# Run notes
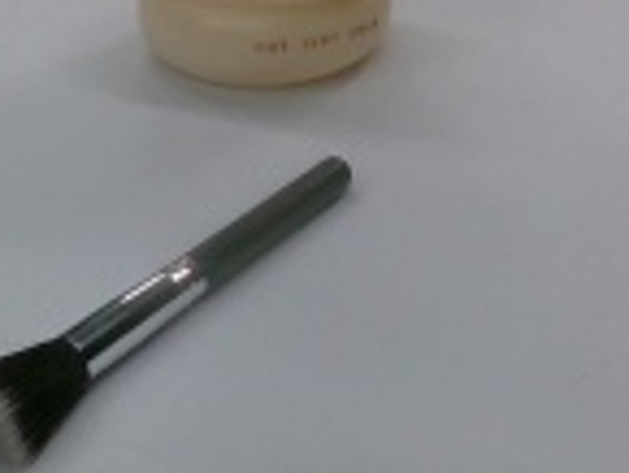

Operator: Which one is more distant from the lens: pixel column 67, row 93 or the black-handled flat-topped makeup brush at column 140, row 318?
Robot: Pixel column 67, row 93.
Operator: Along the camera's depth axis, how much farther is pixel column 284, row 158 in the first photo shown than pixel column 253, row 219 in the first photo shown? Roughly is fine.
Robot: Around 47 millimetres.
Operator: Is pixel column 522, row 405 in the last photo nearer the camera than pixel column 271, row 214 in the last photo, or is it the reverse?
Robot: Pixel column 522, row 405 in the last photo.
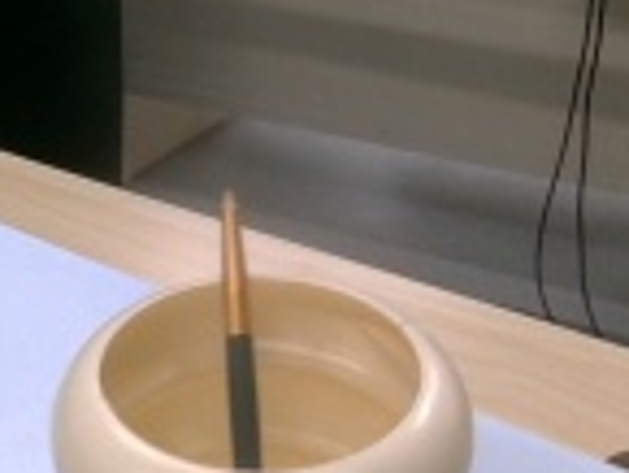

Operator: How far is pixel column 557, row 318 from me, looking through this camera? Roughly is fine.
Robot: Around 1643 millimetres.
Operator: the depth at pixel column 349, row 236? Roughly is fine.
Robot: Around 1882 millimetres.
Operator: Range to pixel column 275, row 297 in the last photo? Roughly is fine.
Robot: Around 264 millimetres.
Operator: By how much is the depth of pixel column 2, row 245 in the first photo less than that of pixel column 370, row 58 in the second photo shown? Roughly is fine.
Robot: 1300 millimetres.
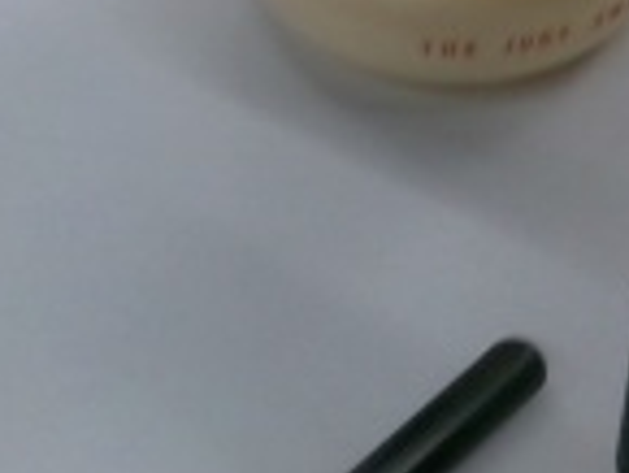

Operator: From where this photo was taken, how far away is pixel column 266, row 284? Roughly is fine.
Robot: Around 201 millimetres.
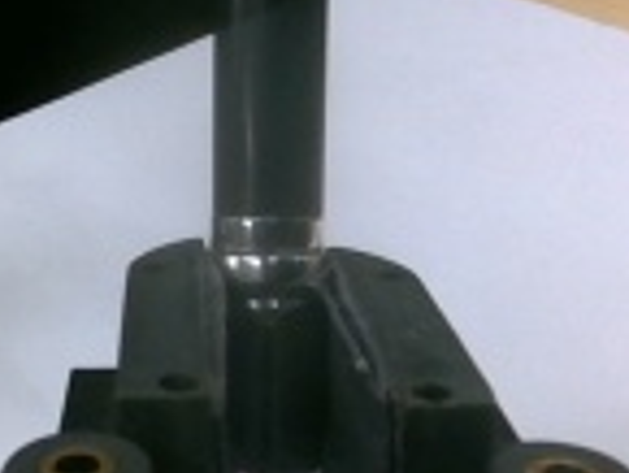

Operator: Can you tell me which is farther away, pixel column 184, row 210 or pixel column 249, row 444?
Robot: Pixel column 184, row 210.
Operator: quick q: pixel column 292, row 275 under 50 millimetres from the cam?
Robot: No.
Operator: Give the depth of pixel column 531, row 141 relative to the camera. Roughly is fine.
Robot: Around 453 millimetres.
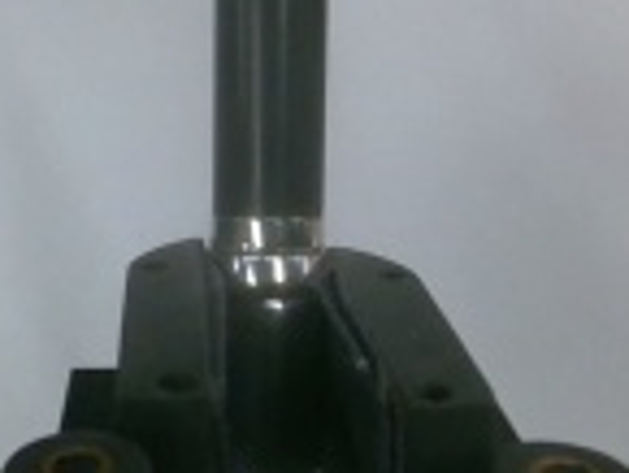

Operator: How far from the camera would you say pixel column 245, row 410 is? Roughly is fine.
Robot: Around 92 millimetres.
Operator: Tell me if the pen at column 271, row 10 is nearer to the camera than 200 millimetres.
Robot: Yes.
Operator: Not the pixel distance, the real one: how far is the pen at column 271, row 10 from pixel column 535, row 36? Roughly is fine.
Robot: Around 205 millimetres.
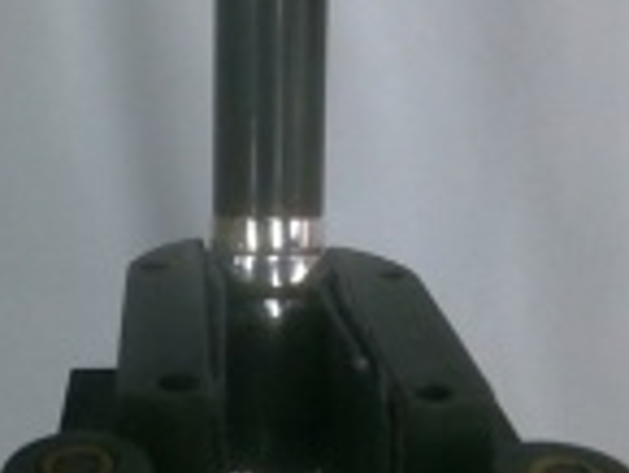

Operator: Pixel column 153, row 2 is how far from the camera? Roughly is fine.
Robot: Around 183 millimetres.
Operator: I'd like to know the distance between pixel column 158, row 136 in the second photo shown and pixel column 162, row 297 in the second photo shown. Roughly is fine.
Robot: Around 1920 millimetres.
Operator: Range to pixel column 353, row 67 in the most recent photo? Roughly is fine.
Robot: Around 183 millimetres.
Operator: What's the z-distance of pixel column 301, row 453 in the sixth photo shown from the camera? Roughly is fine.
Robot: Around 93 millimetres.
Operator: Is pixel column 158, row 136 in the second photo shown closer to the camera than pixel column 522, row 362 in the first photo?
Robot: No.
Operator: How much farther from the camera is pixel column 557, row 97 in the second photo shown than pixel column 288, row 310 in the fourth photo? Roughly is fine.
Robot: 1386 millimetres.
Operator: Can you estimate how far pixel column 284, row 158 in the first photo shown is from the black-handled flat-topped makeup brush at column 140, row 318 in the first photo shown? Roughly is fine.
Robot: Around 102 millimetres.
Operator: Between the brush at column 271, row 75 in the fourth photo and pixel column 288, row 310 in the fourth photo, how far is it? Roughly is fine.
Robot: Around 21 millimetres.
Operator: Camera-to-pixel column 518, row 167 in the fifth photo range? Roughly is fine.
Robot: Around 258 millimetres.
